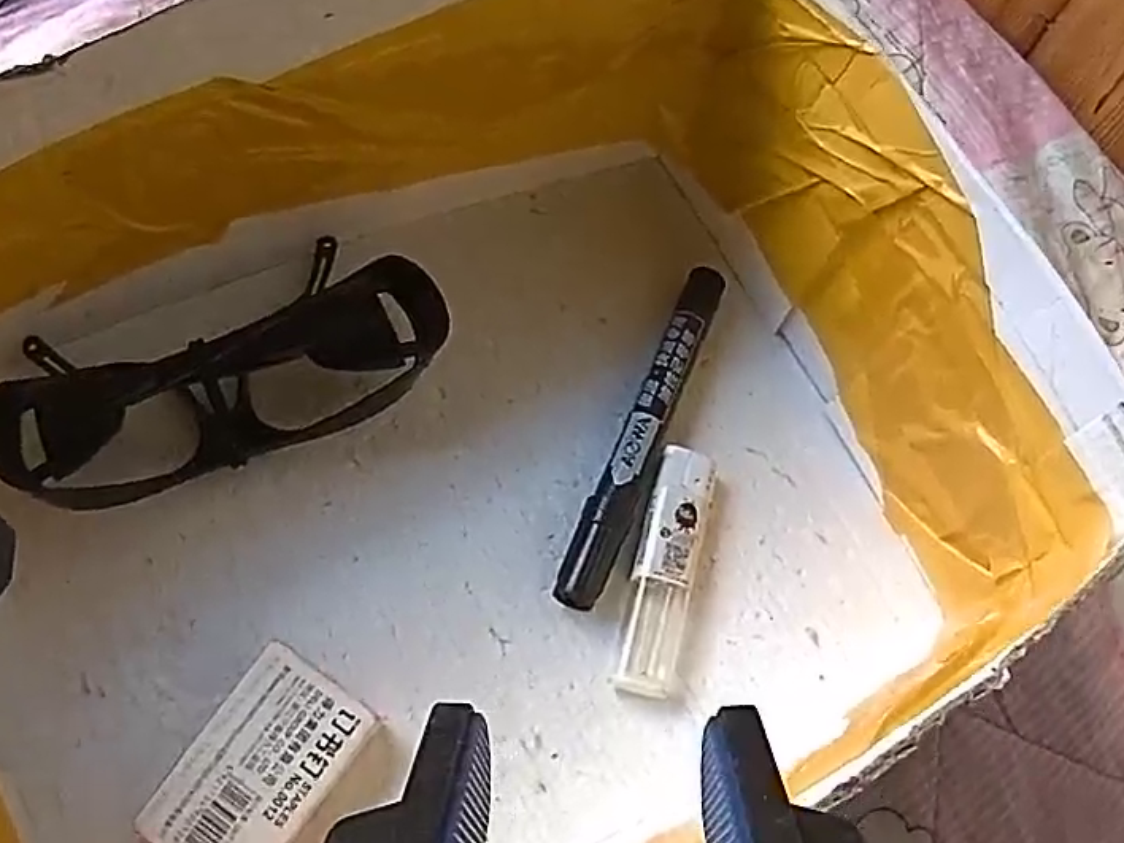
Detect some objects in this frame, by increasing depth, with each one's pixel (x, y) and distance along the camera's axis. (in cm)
- black marker pen: [608, 521], 29.6 cm
- clear plastic tube: [678, 516], 30.3 cm

